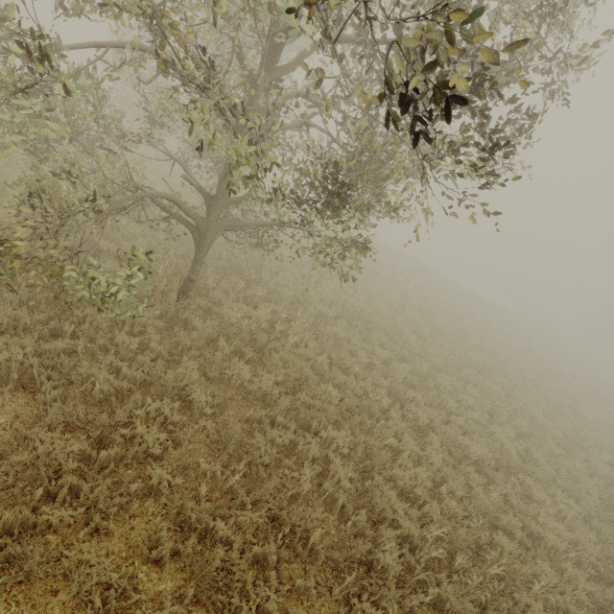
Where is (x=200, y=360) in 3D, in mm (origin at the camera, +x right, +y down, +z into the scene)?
(-2123, 1057, 6094)

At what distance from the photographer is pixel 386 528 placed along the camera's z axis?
17.0 feet

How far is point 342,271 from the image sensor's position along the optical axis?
719 cm

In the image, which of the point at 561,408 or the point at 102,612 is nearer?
the point at 102,612

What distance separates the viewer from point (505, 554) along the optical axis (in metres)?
5.73

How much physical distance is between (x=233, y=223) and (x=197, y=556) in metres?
5.76

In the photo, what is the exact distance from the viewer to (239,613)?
3.33 metres

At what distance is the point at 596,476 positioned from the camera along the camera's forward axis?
10.5 meters

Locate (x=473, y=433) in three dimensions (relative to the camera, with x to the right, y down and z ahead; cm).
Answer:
(502, 380, 926)

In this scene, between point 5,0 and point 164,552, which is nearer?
point 164,552

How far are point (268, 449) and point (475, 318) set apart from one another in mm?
22572

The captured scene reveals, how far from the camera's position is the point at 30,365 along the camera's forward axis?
188 inches

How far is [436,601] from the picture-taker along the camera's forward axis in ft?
15.5

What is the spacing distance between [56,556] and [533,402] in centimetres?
1681

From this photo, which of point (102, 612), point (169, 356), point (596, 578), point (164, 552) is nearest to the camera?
point (102, 612)

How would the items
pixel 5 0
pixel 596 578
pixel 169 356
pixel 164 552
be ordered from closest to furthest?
pixel 164 552
pixel 169 356
pixel 596 578
pixel 5 0

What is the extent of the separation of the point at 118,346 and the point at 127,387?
110 centimetres

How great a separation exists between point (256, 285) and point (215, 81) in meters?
7.16

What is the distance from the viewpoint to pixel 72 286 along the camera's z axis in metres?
4.16

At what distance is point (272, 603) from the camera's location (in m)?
3.60

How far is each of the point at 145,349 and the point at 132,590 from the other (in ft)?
12.5

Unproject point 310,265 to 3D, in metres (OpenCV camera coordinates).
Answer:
(0.15, -1.86, 13.65)

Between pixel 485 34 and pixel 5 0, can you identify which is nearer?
pixel 485 34
